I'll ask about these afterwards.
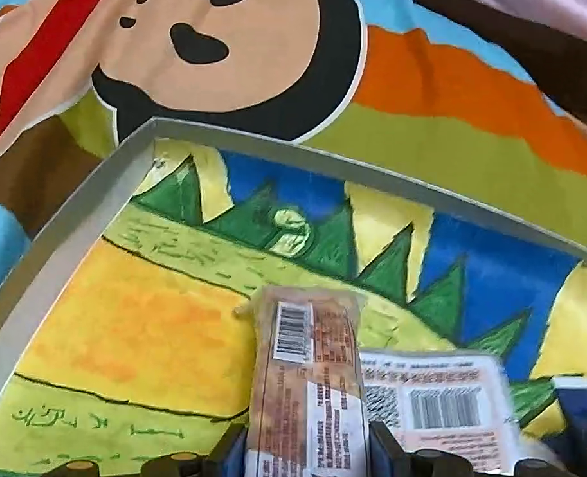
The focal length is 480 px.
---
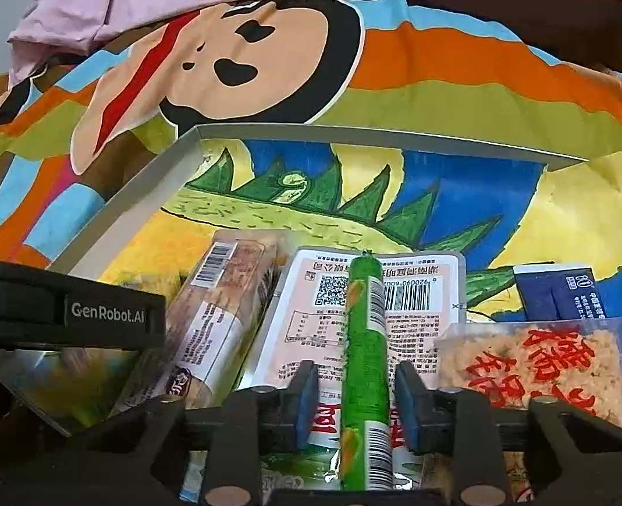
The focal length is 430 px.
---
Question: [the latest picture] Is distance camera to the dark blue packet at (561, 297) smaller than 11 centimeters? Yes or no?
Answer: No.

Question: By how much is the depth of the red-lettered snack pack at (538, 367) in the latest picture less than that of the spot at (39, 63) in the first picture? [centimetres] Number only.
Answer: 13.8

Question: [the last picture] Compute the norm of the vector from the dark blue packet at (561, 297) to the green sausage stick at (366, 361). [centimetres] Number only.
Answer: 10.9

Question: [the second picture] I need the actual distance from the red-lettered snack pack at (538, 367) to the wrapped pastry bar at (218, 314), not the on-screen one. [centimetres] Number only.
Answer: 13.5

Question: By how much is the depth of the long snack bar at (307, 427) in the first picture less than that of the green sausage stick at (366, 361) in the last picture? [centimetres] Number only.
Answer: 3.1

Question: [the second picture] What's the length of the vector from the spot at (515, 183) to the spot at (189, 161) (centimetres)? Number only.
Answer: 25.0

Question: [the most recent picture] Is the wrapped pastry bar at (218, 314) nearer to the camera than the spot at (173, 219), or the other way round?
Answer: wrapped pastry bar at (218, 314)

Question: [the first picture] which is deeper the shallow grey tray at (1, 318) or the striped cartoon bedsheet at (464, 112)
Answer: striped cartoon bedsheet

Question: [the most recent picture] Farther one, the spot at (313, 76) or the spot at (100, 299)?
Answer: spot at (313, 76)

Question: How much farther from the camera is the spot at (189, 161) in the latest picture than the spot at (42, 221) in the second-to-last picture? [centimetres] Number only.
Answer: 13.2

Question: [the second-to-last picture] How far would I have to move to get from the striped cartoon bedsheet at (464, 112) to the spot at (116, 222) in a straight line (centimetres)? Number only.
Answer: 23.8

